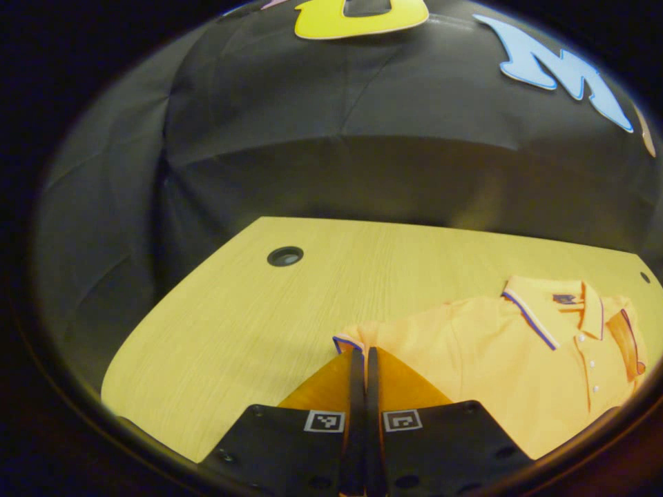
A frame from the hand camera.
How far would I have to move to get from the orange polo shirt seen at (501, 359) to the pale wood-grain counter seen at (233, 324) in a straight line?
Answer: 27.4 centimetres.
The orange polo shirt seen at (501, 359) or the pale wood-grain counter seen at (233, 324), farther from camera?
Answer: The pale wood-grain counter.
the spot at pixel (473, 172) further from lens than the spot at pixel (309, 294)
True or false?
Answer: True.
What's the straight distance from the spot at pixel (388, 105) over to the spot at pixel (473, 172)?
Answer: 19.9 centimetres.
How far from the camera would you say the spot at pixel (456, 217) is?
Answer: 35.9 centimetres.
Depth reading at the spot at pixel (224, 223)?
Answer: 56.4 centimetres.
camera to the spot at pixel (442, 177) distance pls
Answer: 33.2 centimetres.
